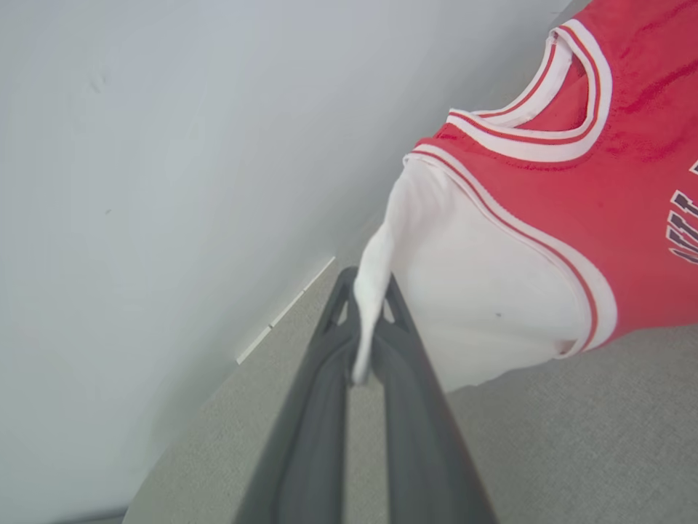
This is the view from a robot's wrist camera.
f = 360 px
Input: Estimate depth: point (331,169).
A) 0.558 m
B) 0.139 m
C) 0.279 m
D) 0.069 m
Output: A
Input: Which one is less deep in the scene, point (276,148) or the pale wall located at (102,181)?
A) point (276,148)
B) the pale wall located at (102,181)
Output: B
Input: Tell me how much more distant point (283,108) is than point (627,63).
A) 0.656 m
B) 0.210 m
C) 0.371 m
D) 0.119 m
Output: B
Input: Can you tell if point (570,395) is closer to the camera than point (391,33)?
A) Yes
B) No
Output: A
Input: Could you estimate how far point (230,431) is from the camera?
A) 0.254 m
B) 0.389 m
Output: B
